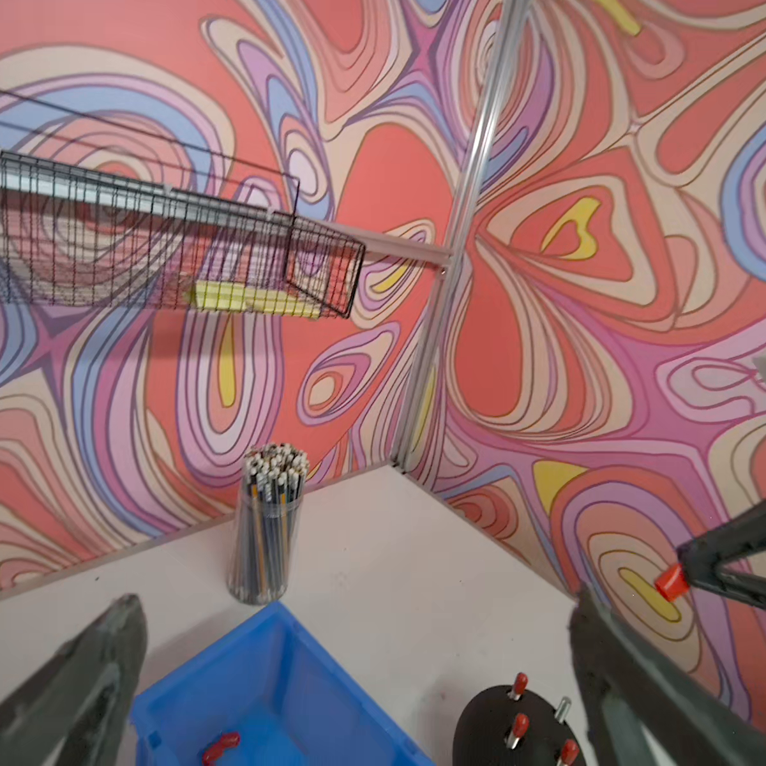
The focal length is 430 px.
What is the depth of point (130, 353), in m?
0.55
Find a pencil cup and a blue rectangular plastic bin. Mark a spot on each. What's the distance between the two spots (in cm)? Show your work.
Pencil cup: at (267, 517), depth ≈ 52.3 cm
Blue rectangular plastic bin: at (267, 687), depth ≈ 45.0 cm
Offset in the image plane ≈ 14.7 cm
Depth offset = 52.3 - 45.0 = 7.3 cm
Straight-line distance = √(offset in the image plane² + depth offset²) = √(14.7² + 7.3²) = 16.4 cm
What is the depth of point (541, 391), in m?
0.78
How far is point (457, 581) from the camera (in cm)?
67.7
